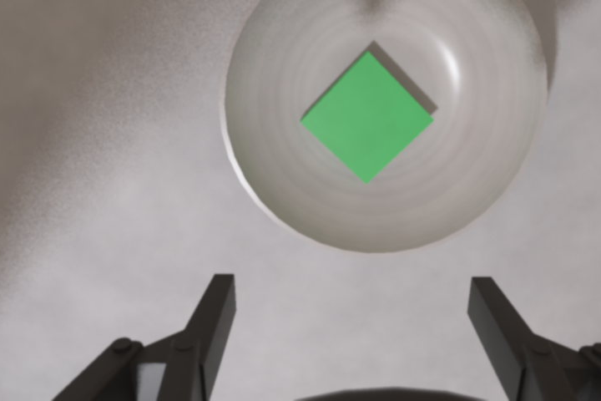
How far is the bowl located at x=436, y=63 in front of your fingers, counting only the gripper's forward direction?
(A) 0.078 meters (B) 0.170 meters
B

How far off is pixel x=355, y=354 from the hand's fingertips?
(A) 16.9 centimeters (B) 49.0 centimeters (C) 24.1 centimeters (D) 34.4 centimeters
C

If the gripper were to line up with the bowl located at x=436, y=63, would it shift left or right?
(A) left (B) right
B

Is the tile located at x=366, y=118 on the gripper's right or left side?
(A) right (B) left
A

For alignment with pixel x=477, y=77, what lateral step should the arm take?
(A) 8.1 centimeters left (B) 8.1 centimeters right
B

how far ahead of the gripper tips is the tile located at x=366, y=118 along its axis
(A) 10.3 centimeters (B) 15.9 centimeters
B

